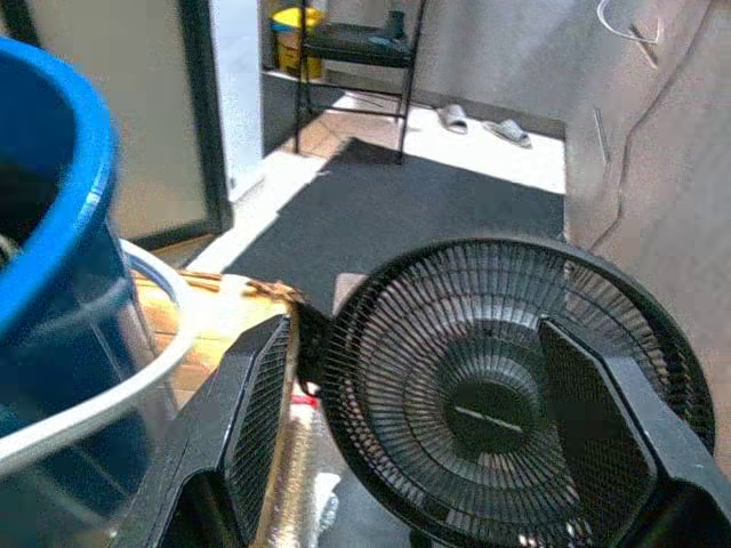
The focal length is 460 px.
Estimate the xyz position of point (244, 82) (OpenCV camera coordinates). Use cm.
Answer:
(-28.4, -42.0, 104.5)

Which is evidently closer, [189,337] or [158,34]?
[189,337]

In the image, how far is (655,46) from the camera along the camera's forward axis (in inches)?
38.08

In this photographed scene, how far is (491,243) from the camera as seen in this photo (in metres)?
0.373

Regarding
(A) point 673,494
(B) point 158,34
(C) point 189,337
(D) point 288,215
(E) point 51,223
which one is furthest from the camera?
(D) point 288,215

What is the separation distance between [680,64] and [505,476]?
812 mm

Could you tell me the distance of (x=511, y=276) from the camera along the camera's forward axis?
14.97 inches

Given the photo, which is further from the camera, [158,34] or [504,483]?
[158,34]

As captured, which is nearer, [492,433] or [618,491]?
[618,491]

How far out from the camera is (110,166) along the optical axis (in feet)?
0.515

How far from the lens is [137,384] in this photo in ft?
0.549

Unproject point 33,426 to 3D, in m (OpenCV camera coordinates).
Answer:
(-0.105, 0.050, 0.141)

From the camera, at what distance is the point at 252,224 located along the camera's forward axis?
3.862 ft

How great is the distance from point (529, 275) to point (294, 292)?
222 mm

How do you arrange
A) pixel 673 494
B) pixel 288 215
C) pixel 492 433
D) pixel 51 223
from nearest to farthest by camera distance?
pixel 673 494
pixel 51 223
pixel 492 433
pixel 288 215

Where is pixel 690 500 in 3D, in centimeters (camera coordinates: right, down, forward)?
(4.6, 3.4, 6.6)

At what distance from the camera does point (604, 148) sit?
1.125m

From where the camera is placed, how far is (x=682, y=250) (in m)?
0.635

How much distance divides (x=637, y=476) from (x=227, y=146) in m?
1.100

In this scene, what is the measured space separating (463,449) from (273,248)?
79.7cm

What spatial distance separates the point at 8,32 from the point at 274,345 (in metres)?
0.891

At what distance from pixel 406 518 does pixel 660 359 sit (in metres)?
0.257

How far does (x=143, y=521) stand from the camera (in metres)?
0.067
